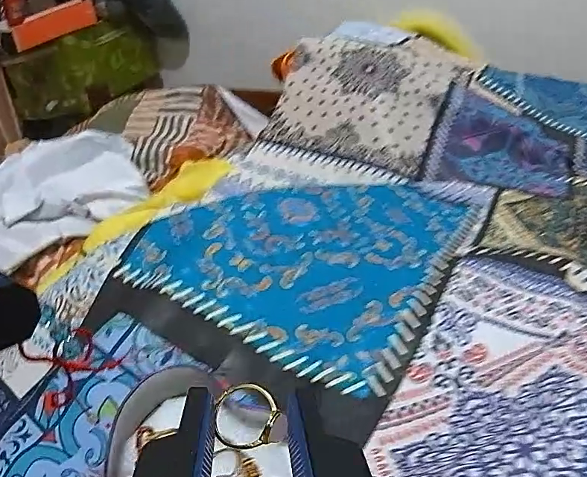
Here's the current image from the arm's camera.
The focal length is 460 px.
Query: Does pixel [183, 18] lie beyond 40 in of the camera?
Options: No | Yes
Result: Yes
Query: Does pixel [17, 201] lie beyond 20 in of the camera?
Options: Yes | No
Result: Yes
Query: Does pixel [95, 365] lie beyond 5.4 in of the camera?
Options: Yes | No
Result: Yes
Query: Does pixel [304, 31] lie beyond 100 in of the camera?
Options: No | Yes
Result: No
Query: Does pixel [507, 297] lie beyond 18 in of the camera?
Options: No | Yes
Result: No
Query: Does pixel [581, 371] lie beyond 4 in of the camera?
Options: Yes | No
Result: Yes
